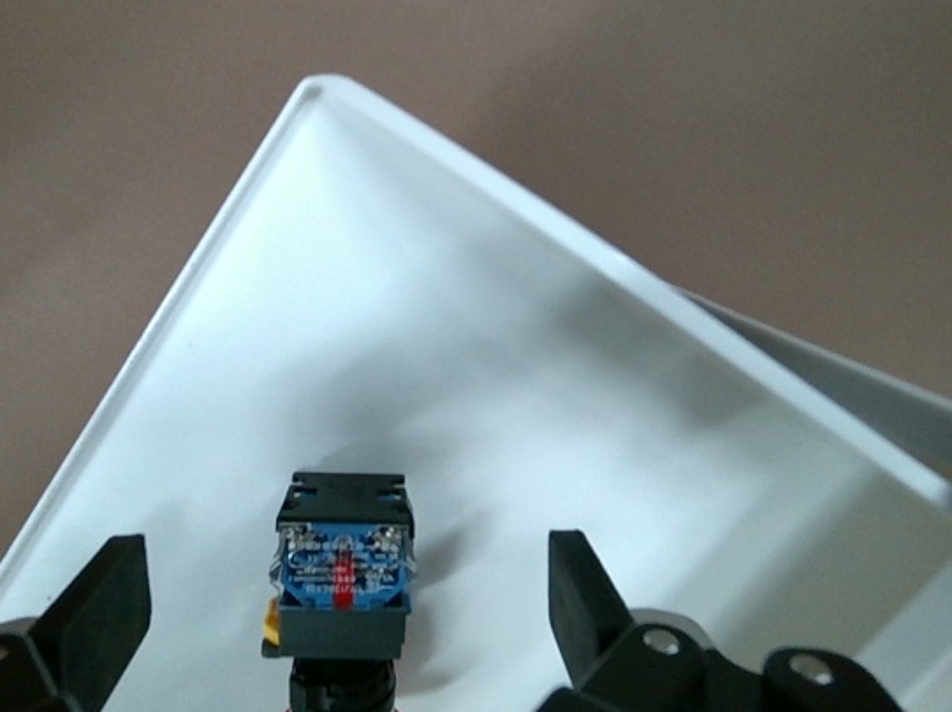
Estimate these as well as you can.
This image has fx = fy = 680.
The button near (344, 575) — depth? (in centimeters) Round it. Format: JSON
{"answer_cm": 17}
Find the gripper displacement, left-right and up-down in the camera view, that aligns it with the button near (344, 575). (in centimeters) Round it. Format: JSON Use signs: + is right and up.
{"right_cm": 0, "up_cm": -1}
